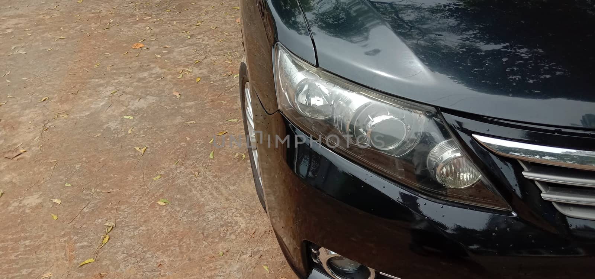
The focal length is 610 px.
Q: If I'm looking through this camera, how far away is the tire?
A: About 2.0 meters
Q: Is the headlight housing at less than 2.7 meters from the camera?
A: Yes
Q: What's the camera depth reading for the spot at column 236, row 150?
A: About 2.3 meters
Q: Who is nearer to the camera, the spot at column 290, row 61 or the spot at column 517, row 126?
A: The spot at column 517, row 126
